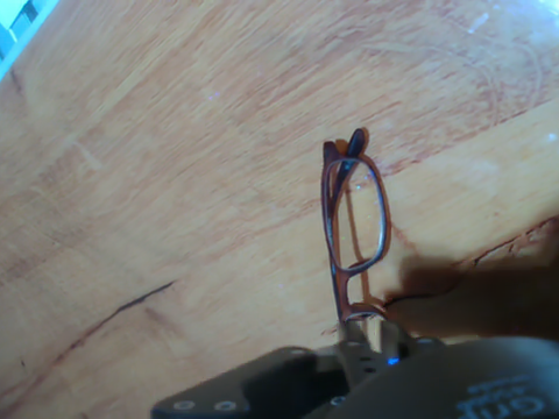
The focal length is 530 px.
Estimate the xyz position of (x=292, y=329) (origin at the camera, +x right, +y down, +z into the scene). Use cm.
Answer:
(0.7, 6.4, 28.1)

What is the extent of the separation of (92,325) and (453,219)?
0.922 ft

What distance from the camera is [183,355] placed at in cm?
34.0

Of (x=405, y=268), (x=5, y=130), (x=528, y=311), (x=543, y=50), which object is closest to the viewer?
(x=543, y=50)

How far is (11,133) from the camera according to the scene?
0.359 m

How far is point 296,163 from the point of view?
245mm

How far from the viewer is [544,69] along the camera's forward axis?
0.588 feet

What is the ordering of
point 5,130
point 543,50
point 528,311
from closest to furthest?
point 543,50
point 528,311
point 5,130

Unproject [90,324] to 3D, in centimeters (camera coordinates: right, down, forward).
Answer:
(-13.8, 8.4, 38.6)

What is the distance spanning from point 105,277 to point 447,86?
258 millimetres

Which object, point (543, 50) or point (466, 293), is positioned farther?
point (466, 293)

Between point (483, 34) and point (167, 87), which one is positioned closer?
point (483, 34)

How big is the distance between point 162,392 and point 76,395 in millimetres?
111

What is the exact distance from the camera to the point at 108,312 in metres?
0.369

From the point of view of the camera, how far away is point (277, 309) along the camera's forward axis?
282mm

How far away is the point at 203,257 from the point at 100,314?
0.122 metres

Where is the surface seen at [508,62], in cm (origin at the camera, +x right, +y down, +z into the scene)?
(8.0, -5.1, 18.4)

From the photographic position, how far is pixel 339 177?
0.771 ft

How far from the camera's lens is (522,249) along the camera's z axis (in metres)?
0.203

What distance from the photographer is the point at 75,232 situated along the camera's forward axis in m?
0.358

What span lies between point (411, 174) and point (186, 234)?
13.9 cm

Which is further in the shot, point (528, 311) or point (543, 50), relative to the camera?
point (528, 311)

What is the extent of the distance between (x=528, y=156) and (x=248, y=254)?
145 mm
